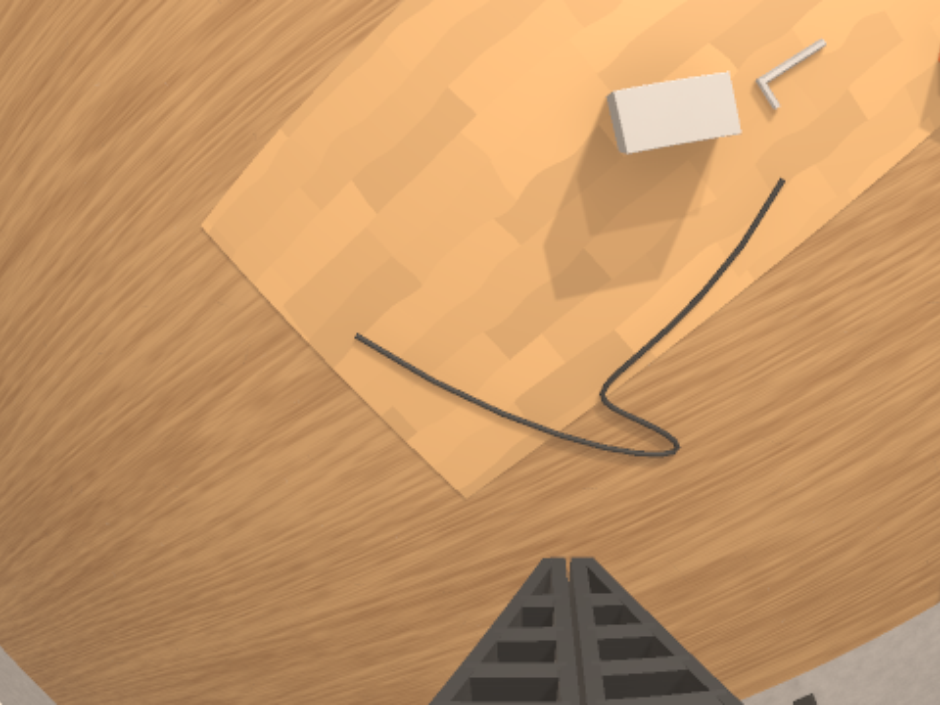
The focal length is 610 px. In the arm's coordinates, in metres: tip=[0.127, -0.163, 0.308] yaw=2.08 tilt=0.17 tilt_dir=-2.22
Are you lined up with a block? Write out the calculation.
Block: pixel (674, 112)
Where the gripper would land: (562, 258)
Gap right in the image ≈ 0.059 m
Gap up in the image ≈ 0.092 m
Image right, in the arm's axes = (cos(yaw), sin(yaw)) = (cos(2.08), sin(2.08)) = (-0.487, 0.873)
Image up, in the arm's axes = (-sin(yaw), cos(yaw)) = (-0.873, -0.487)
Move = gap right × image right + gap up × image up = 0.059 × (-0.487, 0.873) + 0.092 × (-0.873, -0.487) = (-0.109, 0.007) m
New position = tip + move = (0.127, -0.163) + (-0.109, 0.007) = (0.018, -0.156) m
Distance to move = √((-0.109)² + 0.007²) = 0.109 m
Lined up (within 0.02 m)? 0.109 ≥ 0.02, so no
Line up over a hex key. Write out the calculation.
Hex key: pixel (786, 67)
Where the gripper would land: (562, 258)
Gap right in the image ≈ 0.138 m
Gap up in the image ≈ 0.129 m
Image right, in the arm's axes = (cos(yaw), sin(yaw)) = (cos(2.08), sin(2.08)) = (-0.487, 0.873)
Image up, in the arm's axes = (-sin(yaw), cos(yaw)) = (-0.873, -0.487)
Move = gap right × image right + gap up × image up = 0.138 × (-0.487, 0.873) + 0.129 × (-0.873, -0.487) = (-0.180, 0.058) m
New position = tip + move = (0.127, -0.163) + (-0.180, 0.058) = (-0.053, -0.105) m
Distance to move = √((-0.180)² + 0.058²) = 0.189 m
Already lined up (within 0.02 m)? 0.189 ≥ 0.02, so no
